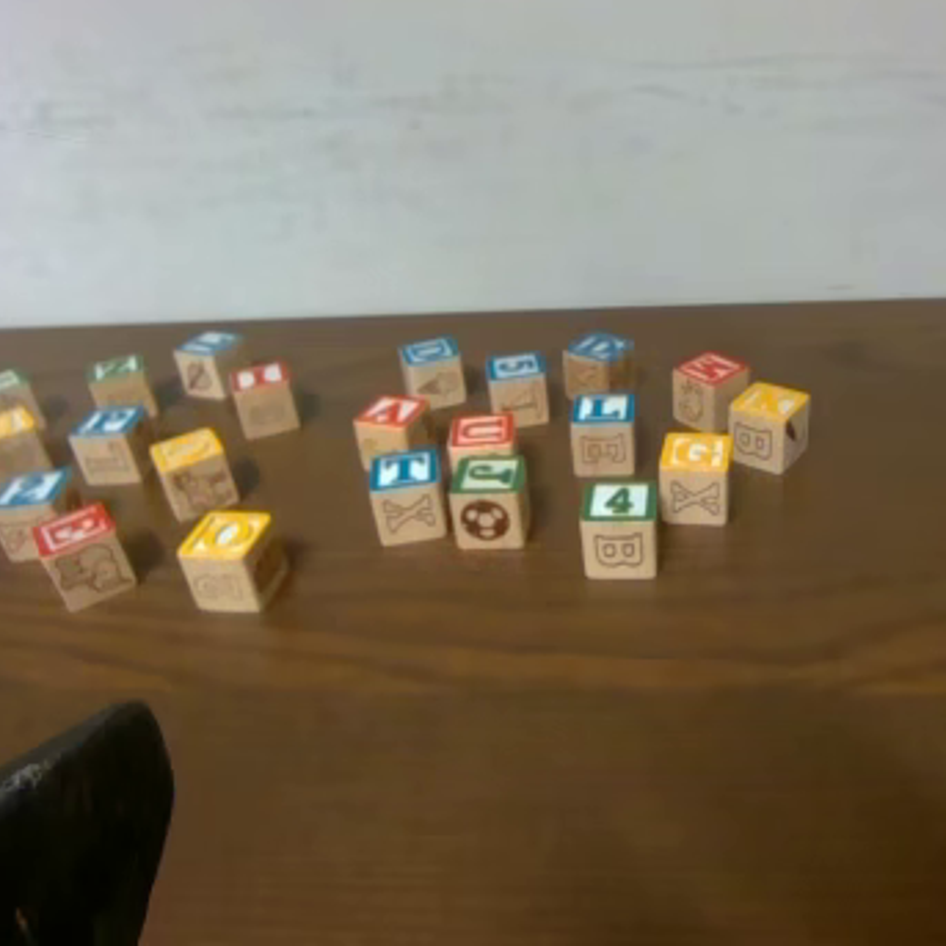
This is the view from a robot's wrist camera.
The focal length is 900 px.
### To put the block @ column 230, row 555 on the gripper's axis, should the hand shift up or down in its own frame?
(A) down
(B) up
A

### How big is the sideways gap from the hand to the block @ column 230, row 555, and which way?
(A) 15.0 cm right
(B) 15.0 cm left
B

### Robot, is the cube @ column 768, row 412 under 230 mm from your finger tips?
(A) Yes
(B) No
B

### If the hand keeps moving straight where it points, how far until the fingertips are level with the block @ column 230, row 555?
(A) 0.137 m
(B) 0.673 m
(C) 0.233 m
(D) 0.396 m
C

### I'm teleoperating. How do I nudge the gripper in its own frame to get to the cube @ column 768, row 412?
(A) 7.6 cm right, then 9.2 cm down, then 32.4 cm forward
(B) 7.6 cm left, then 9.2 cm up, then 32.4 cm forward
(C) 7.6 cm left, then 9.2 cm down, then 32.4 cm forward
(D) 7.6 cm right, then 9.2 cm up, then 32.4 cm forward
A

